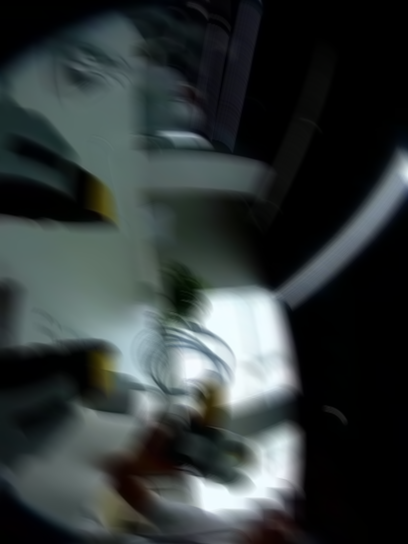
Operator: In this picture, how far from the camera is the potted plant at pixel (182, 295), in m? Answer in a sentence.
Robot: The z-distance from the camera to the potted plant at pixel (182, 295) is 1.01 m.
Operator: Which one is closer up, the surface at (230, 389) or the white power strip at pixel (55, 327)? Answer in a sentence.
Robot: Of the surface at (230, 389) and the white power strip at pixel (55, 327), nearest the camera position is the white power strip at pixel (55, 327).
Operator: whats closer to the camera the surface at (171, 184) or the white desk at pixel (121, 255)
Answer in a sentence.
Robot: In this photo, of the surface at (171, 184) and the white desk at pixel (121, 255), the one closer to the camera is the white desk at pixel (121, 255).
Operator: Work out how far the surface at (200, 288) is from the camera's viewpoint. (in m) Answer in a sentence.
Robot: The camera's distance to the surface at (200, 288) comes out to 1.09 m.
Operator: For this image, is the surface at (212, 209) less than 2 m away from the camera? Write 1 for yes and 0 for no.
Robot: 0
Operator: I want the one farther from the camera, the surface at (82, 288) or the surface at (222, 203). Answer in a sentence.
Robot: Of the surface at (82, 288) and the surface at (222, 203), the one with the larger depth is the surface at (222, 203).
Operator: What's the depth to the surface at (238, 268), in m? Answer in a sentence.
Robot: The surface at (238, 268) is at a depth of 3.18 m.
